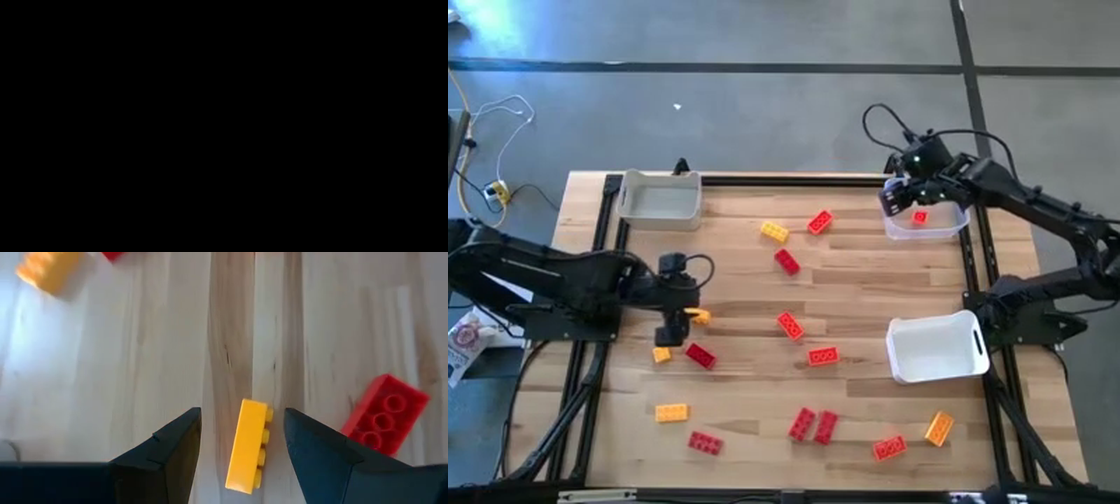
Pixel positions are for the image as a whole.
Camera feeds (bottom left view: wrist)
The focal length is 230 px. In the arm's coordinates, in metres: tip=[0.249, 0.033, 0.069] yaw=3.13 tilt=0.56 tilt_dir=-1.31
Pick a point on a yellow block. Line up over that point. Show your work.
Yellow block: pixel (248, 446)
Where the gripper would land: (253, 420)
Offset right in the picture ≈ -0.003 m
Offset up in the picture ≈ -0.019 m
Picture right, in the arm's axes = (cos(yaw), sin(yaw)) = (cos(3.13), sin(3.13)) = (-1.000, 0.012)
Picture up, in the arm's axes = (-sin(yaw), cos(yaw)) = (-0.012, -1.000)
Move = offset right * picture right + offset up * picture up = -0.003 * (-1.000, 0.012) + (-0.019) * (-0.012, -1.000) = (0.003, 0.019) m
New position = tip + move = (0.249, 0.033) + (0.003, 0.019) = (0.252, 0.052) m
Length of the move = sqrt(0.003^2 + 0.019^2) = 0.019 m
Lined up to begin with (within 0.02 m)? 0.019 < 0.02, so yes
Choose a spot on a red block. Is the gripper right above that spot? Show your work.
Red block: pixel (384, 413)
Where the gripper would land: (253, 420)
Offset right in the picture ≈ 0.094 m
Offset up in the picture ≈ 0.005 m
Picture right, in the arm's axes = (cos(yaw), sin(yaw)) = (cos(3.13), sin(3.13)) = (-1.000, 0.012)
Picture up, in the arm's axes = (-sin(yaw), cos(yaw)) = (-0.012, -1.000)
Move = offset right * picture right + offset up * picture up = 0.094 * (-1.000, 0.012) + 0.005 * (-0.012, -1.000) = (-0.094, -0.004) m
New position = tip + move = (0.249, 0.033) + (-0.094, -0.004) = (0.155, 0.029) m
Length of the move = sqrt((-0.094)^2 + (-0.004)^2) = 0.094 m
Lined up (within 0.02 m)? 0.094 >= 0.02, so no
